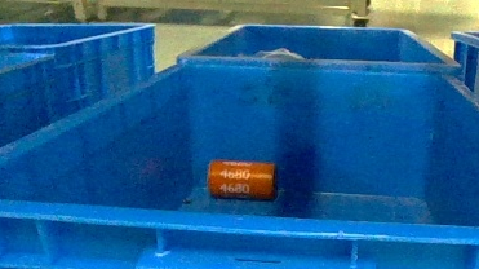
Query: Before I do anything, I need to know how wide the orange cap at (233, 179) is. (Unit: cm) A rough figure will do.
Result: 4 centimeters
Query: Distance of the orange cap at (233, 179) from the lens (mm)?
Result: 600 millimeters
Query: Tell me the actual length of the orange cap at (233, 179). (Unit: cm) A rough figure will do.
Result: 8 centimeters
